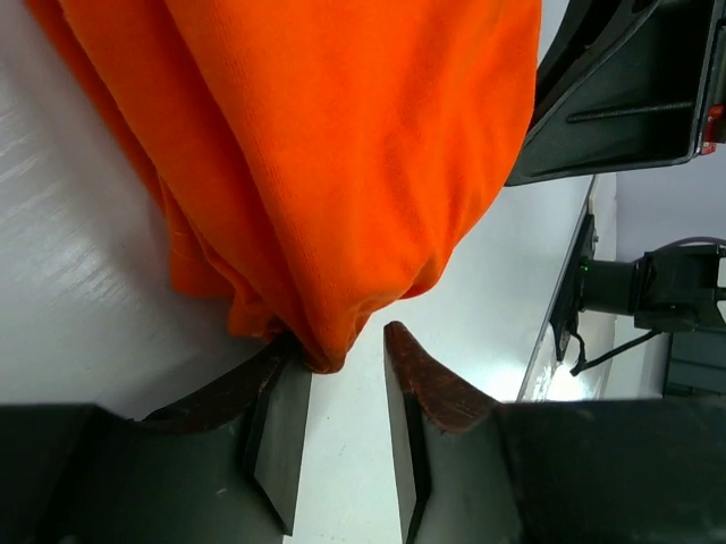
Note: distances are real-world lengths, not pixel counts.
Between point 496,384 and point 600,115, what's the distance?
Roughly 220 mm.
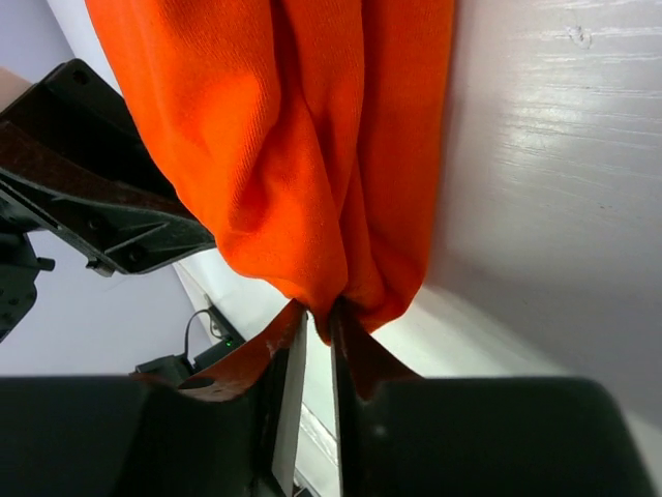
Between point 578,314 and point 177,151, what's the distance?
Roughly 116 mm.
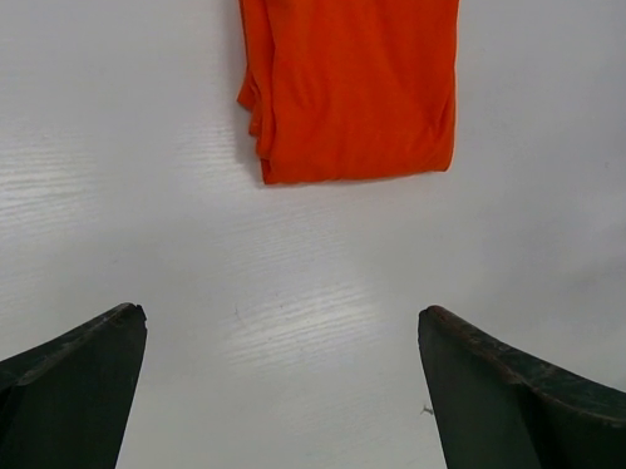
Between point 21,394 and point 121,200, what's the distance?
Roughly 225 mm.
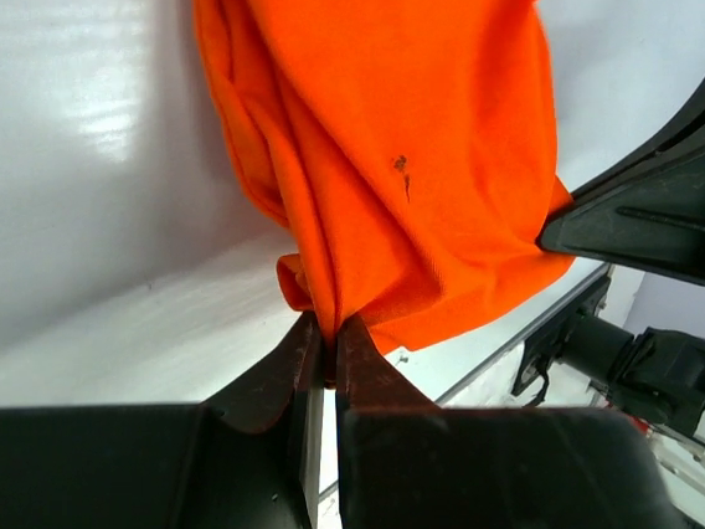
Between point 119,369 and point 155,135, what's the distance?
Roughly 78 mm.
